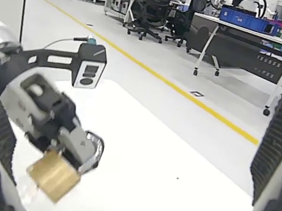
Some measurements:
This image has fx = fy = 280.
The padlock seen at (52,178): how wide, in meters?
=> The padlock seen at (52,178) is roughly 0.045 meters across.
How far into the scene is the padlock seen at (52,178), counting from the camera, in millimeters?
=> From the viewpoint of this photo, the padlock seen at (52,178) is 273 millimeters away.
